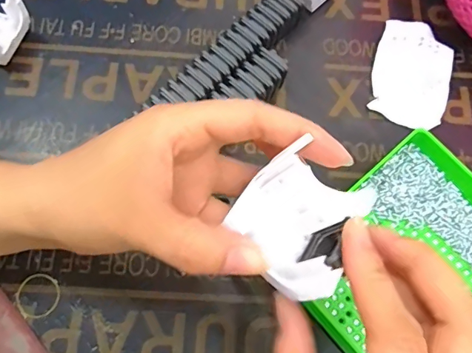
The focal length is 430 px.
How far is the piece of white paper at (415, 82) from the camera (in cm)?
35.8
